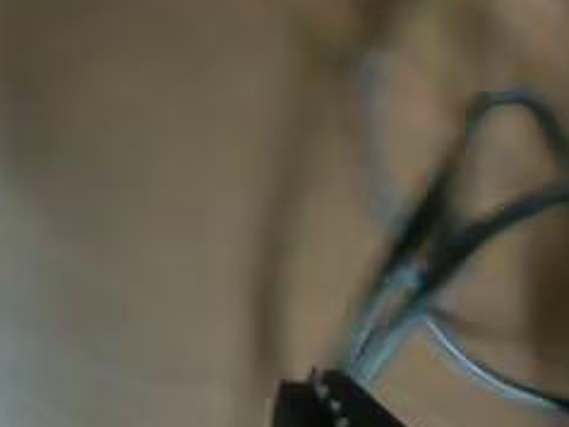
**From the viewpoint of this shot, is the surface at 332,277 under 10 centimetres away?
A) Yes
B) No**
B) No

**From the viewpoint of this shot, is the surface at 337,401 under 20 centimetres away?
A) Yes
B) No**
A) Yes

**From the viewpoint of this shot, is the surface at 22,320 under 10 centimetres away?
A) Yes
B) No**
B) No

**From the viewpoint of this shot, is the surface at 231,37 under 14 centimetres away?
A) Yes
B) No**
B) No

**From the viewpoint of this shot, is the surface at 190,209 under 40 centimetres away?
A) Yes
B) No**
A) Yes

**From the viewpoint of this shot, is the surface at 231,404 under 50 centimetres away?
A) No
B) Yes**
B) Yes

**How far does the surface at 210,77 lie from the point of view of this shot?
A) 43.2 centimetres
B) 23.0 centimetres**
B) 23.0 centimetres

